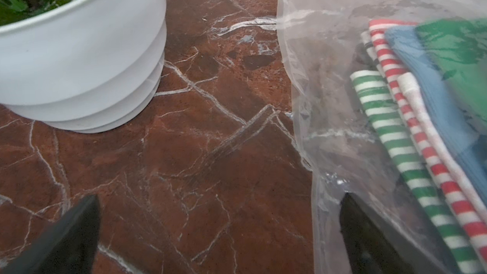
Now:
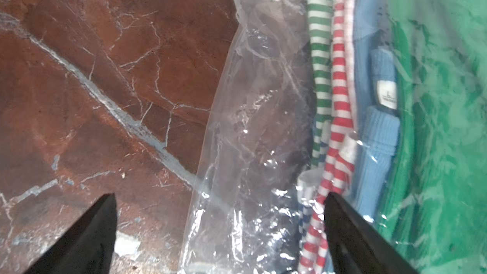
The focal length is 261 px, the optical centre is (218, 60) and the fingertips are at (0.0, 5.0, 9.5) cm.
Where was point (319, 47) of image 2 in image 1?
[414, 174]
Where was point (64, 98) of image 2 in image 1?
out of view
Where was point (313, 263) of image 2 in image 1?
out of view
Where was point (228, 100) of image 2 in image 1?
out of view
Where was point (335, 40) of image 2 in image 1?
[429, 162]
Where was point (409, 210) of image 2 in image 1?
out of view
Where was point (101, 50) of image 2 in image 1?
[169, 243]
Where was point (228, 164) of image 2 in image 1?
out of view
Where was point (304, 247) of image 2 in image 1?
out of view
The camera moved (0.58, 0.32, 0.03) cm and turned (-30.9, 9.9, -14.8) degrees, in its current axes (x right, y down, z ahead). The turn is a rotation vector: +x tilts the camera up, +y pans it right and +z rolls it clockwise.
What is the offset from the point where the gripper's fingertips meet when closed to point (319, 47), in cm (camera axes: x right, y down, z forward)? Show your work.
Same point in image 1: (414, 174)
Lens distortion: small, but non-square pixels can throw off triangulation
Depth by eye ≈ 18.1 cm
Right of the camera = (x - centre x) · depth / focal length = (319 - 218) · 18.1 / 261 = 7.0 cm
Down from the camera = (y - centre y) · depth / focal length = (47 - 60) · 18.1 / 261 = -0.9 cm
From the fingertips = (right, down, depth) - fingertips = (7.0, -0.9, 18.1) - (0.0, 5.0, 9.5) = (7.0, -5.9, 8.6) cm
Is that point where the fingertips would close? no
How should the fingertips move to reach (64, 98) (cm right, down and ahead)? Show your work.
Same point in image 1: out of view, so can't triangulate
Depth by eye ≈ 15.9 cm
Right of the camera ≈ -9.5 cm
Down from the camera ≈ 2.2 cm
From the fingertips = (right, down, depth) - fingertips = (-9.5, 2.2, 15.9) - (0.0, 5.0, 9.5) = (-9.5, -2.8, 6.4) cm
Is that point where the fingertips would close? no
